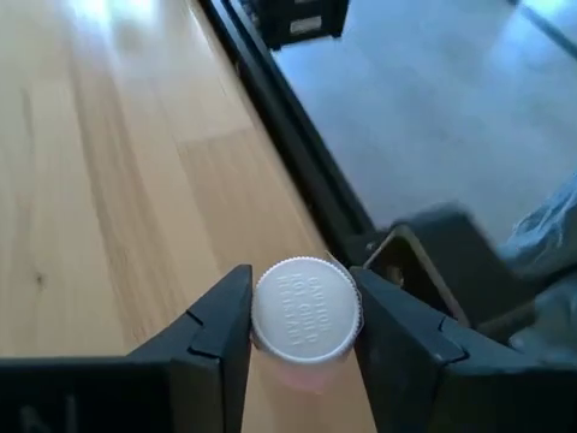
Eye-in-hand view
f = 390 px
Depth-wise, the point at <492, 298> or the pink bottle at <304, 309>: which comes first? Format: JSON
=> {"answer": "pink bottle at <304, 309>"}
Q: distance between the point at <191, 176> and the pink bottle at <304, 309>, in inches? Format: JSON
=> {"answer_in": 5.1}
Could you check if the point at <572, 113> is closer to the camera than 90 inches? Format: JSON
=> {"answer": true}
